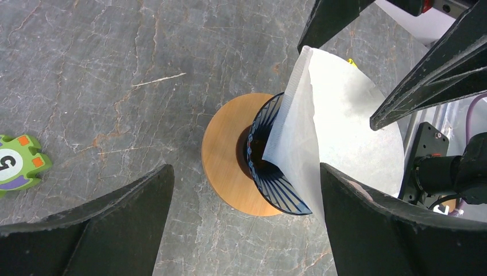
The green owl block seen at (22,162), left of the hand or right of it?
Left

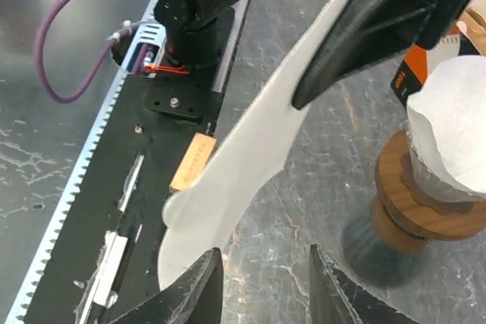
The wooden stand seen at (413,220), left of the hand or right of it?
Right

